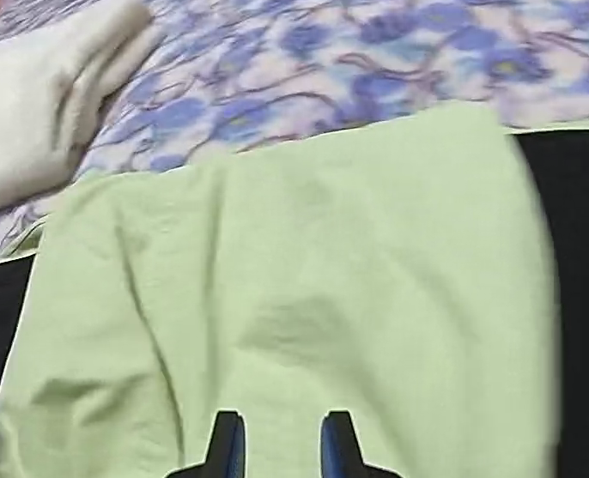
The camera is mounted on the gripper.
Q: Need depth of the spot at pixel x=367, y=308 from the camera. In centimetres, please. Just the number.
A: 20.4
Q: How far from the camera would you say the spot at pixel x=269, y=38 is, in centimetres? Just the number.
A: 42.3
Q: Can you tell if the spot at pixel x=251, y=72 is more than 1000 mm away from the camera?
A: No.
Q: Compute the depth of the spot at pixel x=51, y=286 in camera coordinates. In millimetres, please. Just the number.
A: 252
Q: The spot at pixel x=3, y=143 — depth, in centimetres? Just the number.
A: 41.1
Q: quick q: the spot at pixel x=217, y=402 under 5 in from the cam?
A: No.
